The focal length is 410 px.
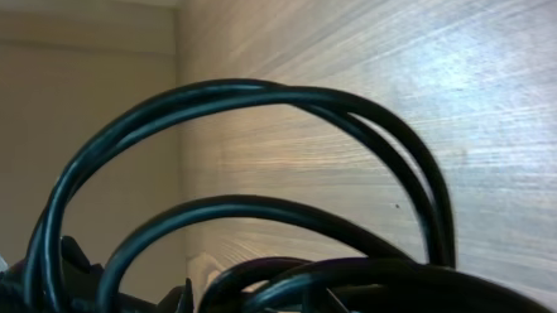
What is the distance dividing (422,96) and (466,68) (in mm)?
44

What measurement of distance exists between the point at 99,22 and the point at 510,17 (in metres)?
0.810

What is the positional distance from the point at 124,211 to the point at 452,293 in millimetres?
854

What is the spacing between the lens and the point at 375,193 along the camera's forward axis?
0.398m

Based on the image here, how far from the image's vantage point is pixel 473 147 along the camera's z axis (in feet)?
1.013

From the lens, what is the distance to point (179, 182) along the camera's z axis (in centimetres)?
92.9

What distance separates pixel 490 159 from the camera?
0.298 meters

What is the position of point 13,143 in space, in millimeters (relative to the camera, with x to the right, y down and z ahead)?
(-523, -26, 770)

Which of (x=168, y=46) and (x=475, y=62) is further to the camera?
(x=168, y=46)

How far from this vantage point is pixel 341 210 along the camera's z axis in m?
0.443

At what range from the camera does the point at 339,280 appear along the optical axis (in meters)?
0.103

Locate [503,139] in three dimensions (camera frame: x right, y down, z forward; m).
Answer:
(0.153, -0.012, 0.289)

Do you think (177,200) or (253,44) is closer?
(253,44)

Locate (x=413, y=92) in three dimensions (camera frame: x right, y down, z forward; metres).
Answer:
(0.114, -0.054, 0.353)

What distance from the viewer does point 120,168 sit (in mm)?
864

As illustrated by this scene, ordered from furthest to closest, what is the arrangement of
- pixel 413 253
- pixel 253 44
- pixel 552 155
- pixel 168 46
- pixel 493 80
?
1. pixel 168 46
2. pixel 253 44
3. pixel 413 253
4. pixel 493 80
5. pixel 552 155

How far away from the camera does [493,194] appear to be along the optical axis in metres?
0.297

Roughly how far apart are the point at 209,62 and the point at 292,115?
1.018ft

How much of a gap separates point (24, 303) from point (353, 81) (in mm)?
356

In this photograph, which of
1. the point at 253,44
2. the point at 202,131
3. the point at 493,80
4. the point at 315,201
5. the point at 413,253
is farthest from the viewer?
the point at 202,131

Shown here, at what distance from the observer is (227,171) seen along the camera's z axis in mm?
708

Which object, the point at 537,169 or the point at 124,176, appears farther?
the point at 124,176

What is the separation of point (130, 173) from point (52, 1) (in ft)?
1.274
